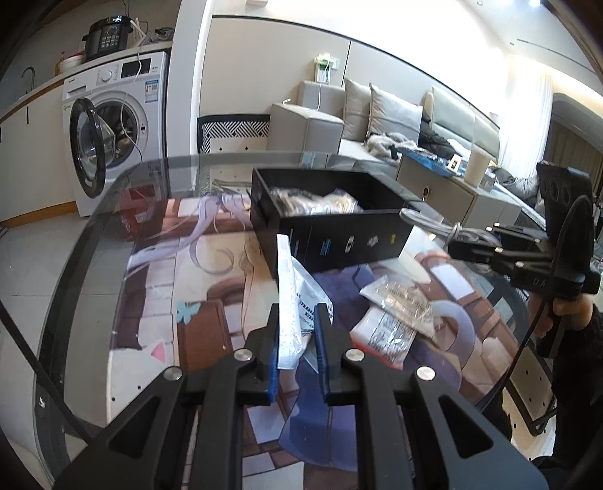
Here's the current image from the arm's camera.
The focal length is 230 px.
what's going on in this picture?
a gripper holds a thin white packet over a glass table with a colourful printed surface, an open black box and some clear packets on it, in a bright home.
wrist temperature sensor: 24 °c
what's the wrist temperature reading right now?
24 °c
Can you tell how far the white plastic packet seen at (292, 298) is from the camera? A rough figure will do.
101 mm
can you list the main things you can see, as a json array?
["gripper jaws", "white packet", "black open box", "clear plastic packets", "glass table", "washing machine", "cushions", "white curtain", "hand holding a black device"]
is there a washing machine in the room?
yes, there is
